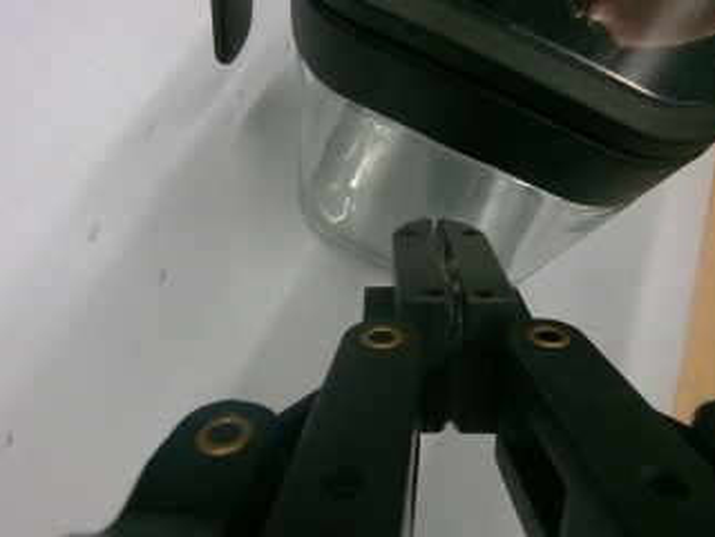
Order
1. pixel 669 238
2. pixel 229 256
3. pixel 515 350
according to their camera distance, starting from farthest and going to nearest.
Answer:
pixel 669 238, pixel 229 256, pixel 515 350

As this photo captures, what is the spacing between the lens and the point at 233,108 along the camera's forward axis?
161 millimetres

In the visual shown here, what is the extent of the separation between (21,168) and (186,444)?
12.4 cm

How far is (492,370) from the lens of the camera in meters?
0.08

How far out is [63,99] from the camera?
15.5 cm

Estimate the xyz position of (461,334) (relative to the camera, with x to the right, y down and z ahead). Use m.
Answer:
(0.018, 0.011, 0.082)

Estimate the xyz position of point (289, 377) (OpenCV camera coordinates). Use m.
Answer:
(-0.018, 0.030, 0.135)

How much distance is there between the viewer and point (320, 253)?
148 millimetres

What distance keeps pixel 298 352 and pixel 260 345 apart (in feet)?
0.04

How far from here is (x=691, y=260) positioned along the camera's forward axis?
16.6 cm

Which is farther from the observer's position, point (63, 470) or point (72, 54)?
point (72, 54)

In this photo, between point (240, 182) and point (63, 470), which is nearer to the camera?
point (63, 470)

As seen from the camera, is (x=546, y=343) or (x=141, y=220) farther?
(x=141, y=220)

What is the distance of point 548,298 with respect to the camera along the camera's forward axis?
15.3 cm

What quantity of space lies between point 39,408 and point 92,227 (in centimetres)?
4.9

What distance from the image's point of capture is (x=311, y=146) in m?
0.15

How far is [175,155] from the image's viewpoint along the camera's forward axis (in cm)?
15.3

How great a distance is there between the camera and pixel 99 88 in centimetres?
15.7

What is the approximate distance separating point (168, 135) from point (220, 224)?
34mm

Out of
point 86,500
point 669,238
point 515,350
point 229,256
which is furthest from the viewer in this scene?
point 669,238

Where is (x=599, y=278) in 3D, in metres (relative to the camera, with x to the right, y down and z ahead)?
(0.083, 0.003, 0.158)

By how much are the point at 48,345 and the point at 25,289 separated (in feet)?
0.06

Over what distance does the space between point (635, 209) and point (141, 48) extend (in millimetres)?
179
